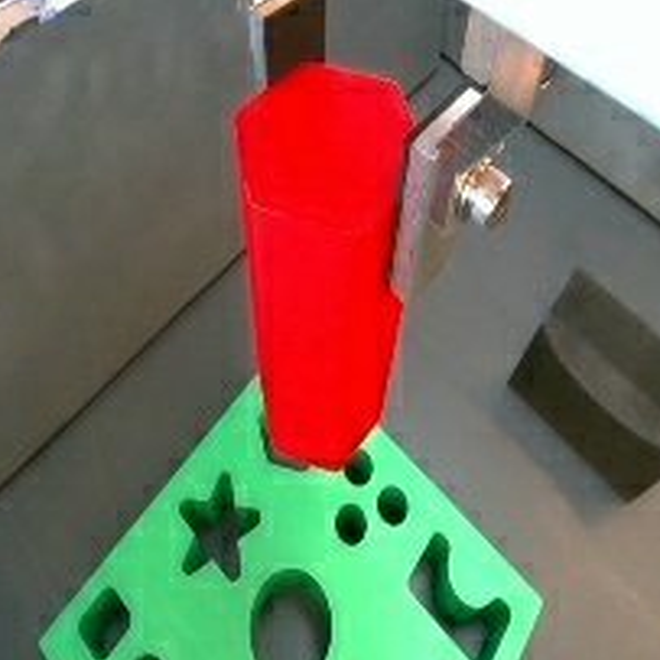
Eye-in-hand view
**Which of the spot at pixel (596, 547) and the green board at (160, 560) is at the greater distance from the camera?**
the spot at pixel (596, 547)

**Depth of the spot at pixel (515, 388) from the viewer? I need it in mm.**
455 millimetres

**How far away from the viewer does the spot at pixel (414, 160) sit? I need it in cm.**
10.8 centimetres

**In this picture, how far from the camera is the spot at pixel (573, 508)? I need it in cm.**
41.9 centimetres

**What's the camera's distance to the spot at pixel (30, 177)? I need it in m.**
0.375 metres

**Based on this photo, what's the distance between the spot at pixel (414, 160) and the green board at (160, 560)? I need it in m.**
0.296 metres

